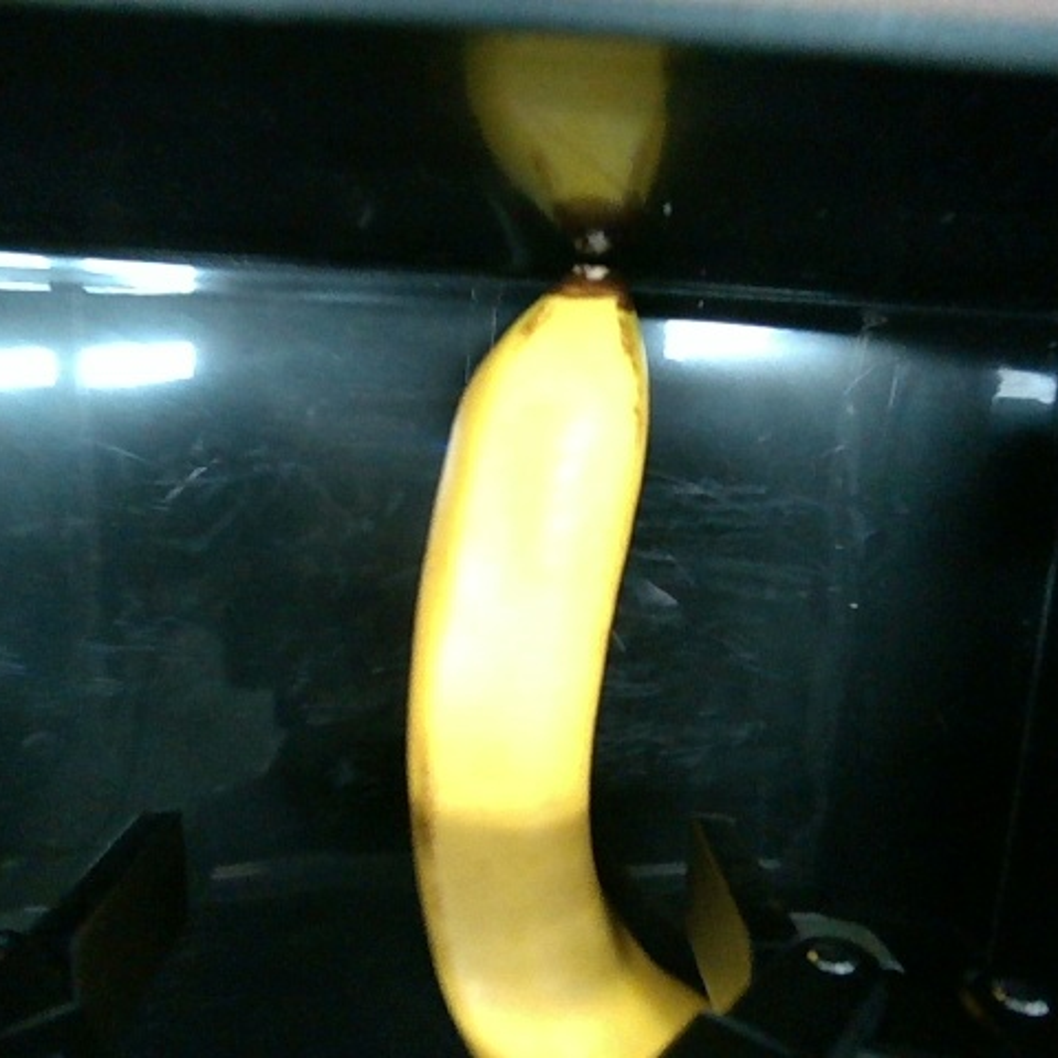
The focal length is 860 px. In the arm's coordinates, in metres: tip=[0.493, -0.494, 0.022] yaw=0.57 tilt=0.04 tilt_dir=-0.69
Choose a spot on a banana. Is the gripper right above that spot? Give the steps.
Banana: at (567, 109)
Going straight down, the gripper lands at: (436, 861)
Error right in the picture ≈ 0.021 m
Error up in the picture ≈ 0.118 m
Picture right, in the arm's axes = (cos(yaw), sin(yaw)) = (cos(0.57), sin(0.57)) = (0.842, 0.540)
Picture up, in the arm's axes = (-sin(yaw), cos(yaw)) = (-0.540, 0.842)
Move = error right * picture right + error up * picture up = 0.021 * (0.842, 0.540) + 0.118 * (-0.540, 0.842) = (-0.046, 0.111) m
Goal = tip + move = (0.493, -0.494) + (-0.046, 0.111) = (0.447, -0.383) m
Distance to move = sqrt((-0.046)^2 + 0.111^2) = 0.120 m
Lined up (within 0.02 m)? 0.120 >= 0.02, so no
